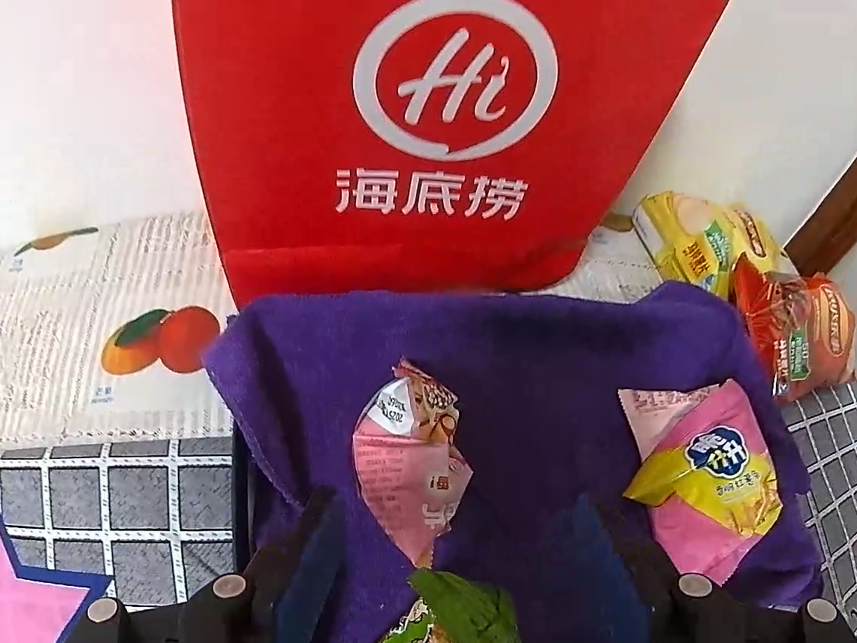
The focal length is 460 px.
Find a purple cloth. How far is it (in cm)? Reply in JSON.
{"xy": [534, 372], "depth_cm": 27.5}
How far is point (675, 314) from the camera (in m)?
0.297
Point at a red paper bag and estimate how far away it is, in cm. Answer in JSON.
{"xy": [433, 63], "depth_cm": 14.9}
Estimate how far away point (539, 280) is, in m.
0.302
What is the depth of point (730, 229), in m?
0.336
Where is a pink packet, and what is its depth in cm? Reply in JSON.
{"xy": [413, 477], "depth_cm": 18.9}
